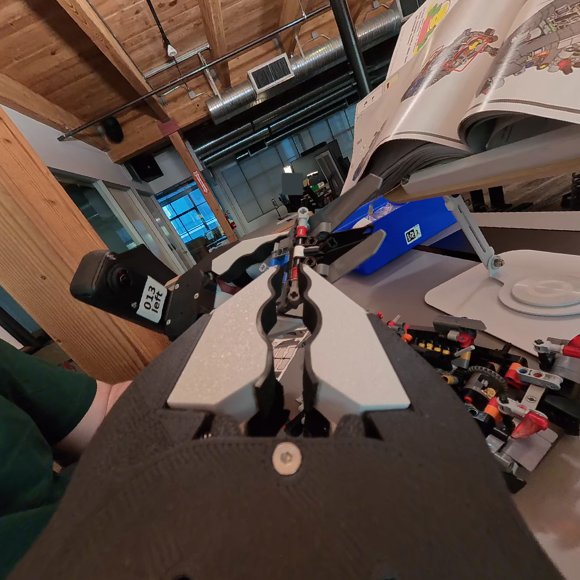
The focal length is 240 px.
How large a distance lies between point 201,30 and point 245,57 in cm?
102.6

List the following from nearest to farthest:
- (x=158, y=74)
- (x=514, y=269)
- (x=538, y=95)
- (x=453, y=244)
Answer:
(x=538, y=95), (x=514, y=269), (x=453, y=244), (x=158, y=74)

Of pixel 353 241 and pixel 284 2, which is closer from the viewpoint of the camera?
pixel 353 241

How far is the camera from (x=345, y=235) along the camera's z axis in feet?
0.503

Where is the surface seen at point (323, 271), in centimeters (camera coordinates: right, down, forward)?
(2.0, -1.1, 14.3)

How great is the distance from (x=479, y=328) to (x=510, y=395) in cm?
5.6

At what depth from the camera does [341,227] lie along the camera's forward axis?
2.273 ft

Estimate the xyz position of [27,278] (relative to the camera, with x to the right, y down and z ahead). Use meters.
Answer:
(-0.611, -0.026, 0.566)

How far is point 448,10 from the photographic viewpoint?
0.312 m

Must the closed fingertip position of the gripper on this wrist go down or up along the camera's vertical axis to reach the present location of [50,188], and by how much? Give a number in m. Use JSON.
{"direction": "up", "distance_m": 0.242}

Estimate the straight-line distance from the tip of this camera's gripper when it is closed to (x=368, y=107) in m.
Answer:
0.401

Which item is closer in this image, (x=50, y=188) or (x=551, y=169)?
(x=551, y=169)

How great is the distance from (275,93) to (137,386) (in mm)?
5470

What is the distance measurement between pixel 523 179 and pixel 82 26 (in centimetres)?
370.1

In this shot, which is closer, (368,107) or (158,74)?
(368,107)

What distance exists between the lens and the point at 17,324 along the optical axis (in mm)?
575

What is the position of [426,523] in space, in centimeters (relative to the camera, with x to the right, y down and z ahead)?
(2.3, 4.0, 4.1)

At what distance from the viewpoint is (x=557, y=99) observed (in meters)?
0.141

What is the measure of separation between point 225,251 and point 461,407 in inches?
8.70

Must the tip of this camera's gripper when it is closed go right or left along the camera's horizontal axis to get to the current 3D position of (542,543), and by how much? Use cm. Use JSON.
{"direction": "right", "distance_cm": 13.9}

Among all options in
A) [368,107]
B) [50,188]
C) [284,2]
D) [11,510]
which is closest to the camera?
[11,510]

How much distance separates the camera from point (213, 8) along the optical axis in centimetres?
269.4

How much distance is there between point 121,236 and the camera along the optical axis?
4.030m

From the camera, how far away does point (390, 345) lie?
0.081 metres

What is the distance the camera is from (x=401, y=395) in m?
0.066

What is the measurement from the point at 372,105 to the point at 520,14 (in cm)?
23.7

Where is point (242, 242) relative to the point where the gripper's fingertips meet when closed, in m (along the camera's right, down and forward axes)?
(-0.045, -0.030, 0.079)
